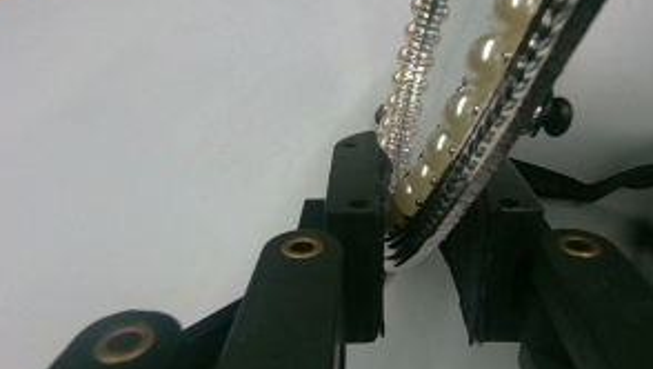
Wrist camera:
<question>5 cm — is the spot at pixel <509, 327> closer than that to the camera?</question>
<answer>No</answer>
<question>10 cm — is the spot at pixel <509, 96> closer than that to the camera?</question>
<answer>Yes</answer>
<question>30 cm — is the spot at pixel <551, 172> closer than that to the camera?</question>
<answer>Yes</answer>
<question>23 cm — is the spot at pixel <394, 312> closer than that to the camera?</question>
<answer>Yes</answer>
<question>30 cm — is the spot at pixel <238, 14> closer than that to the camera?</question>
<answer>Yes</answer>
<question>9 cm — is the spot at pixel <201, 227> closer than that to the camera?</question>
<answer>No</answer>
